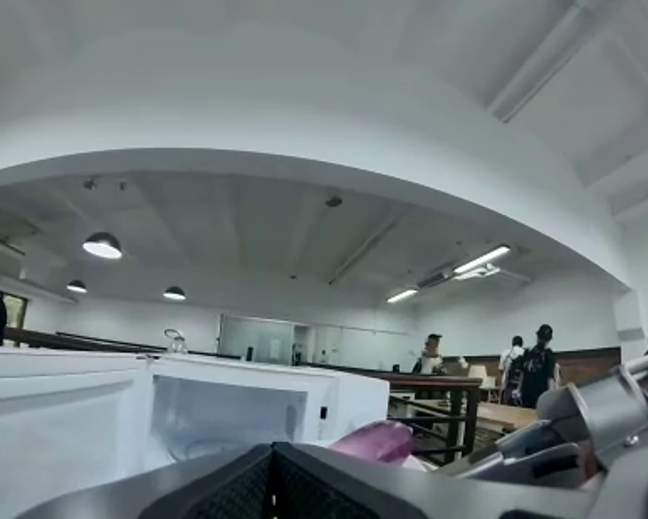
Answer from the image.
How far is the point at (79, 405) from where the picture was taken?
16.8 centimeters.
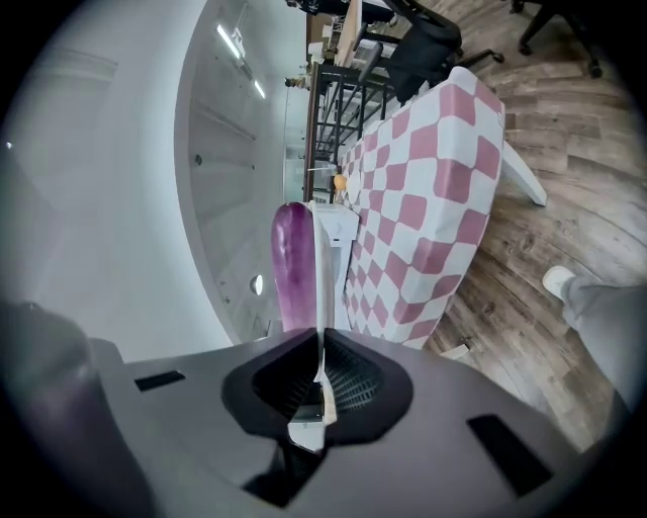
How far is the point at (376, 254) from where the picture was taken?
43.3 centimeters.
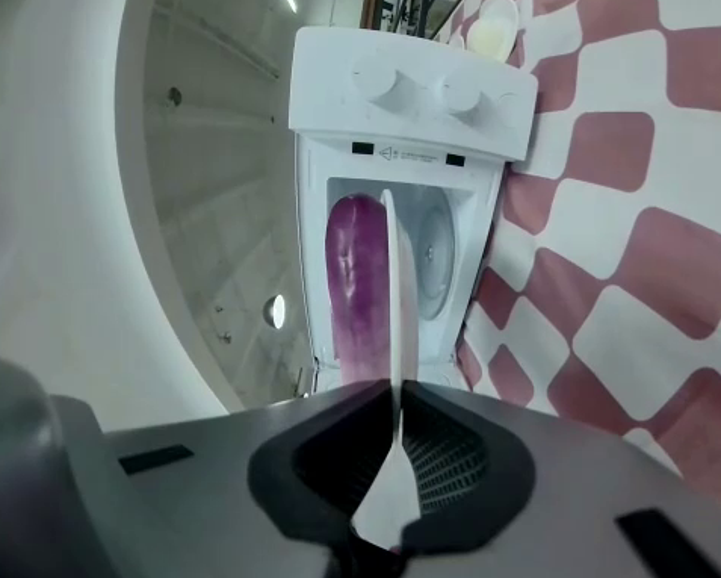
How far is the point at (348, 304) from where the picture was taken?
13.8 centimeters.
